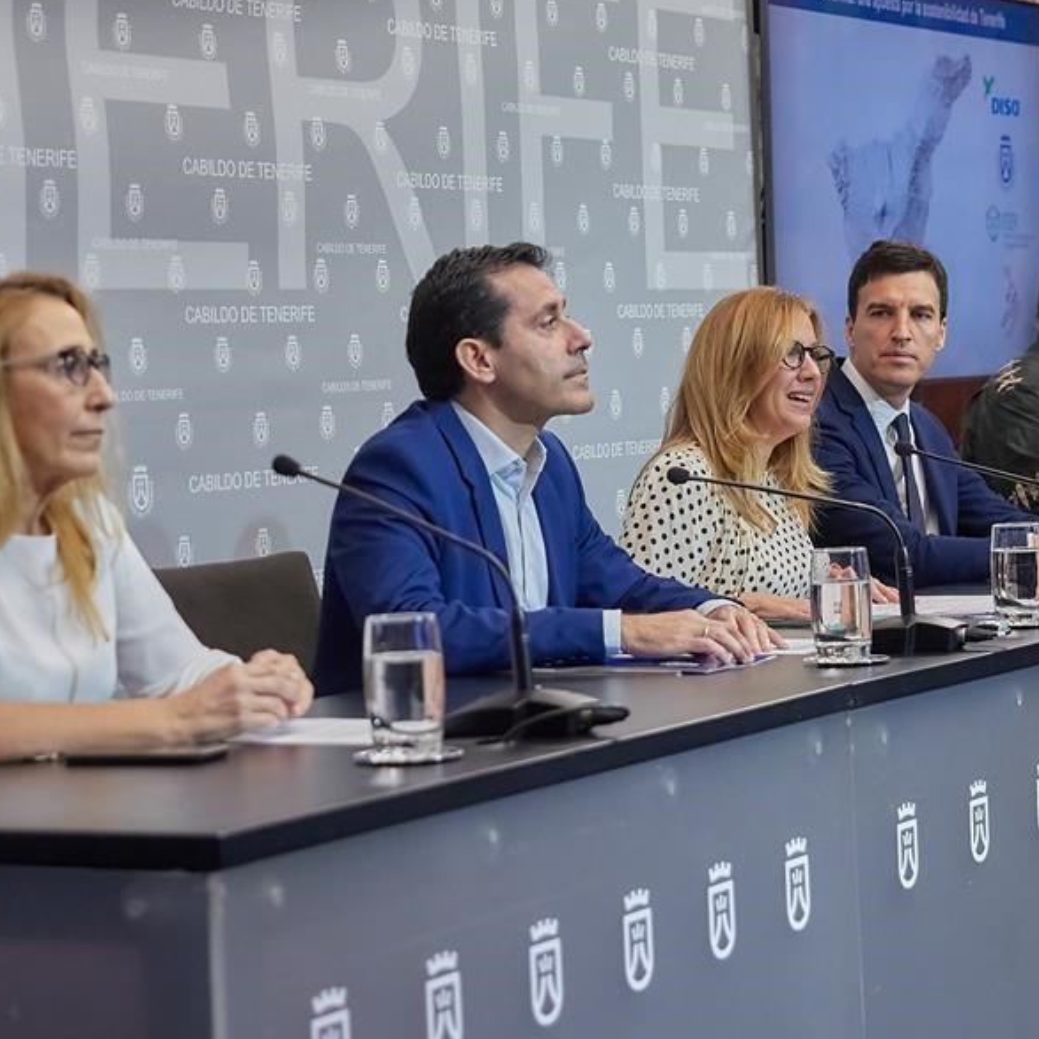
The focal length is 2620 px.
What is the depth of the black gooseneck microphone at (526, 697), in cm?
268.2
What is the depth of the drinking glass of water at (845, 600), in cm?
333.6
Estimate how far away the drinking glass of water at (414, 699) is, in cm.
253.3
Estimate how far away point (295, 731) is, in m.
2.789
